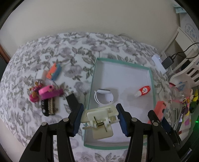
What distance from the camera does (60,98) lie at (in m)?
0.235

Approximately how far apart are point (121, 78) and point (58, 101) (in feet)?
0.784

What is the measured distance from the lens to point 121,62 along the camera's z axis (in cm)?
27.6

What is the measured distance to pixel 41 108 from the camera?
187 millimetres

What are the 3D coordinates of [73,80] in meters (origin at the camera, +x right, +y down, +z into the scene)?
(-0.092, -0.019, 0.264)

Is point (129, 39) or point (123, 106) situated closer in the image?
point (123, 106)

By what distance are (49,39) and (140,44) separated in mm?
593

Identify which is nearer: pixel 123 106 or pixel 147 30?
pixel 123 106

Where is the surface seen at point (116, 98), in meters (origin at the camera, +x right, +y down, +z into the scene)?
(0.055, 0.042, 0.244)

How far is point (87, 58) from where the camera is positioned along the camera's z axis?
30.3 centimetres

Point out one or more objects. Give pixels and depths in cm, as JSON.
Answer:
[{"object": "teal-rimmed tray", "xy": [92, 79], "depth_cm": 25.1}, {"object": "cream clip", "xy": [99, 119], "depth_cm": 8.9}]

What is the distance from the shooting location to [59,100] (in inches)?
9.12

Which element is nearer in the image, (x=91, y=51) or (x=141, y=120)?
(x=141, y=120)

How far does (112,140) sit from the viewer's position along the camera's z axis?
7.55 inches

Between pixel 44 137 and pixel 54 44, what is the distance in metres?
0.458

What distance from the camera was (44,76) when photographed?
0.249m

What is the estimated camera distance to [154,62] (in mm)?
333

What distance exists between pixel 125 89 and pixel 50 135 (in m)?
0.250
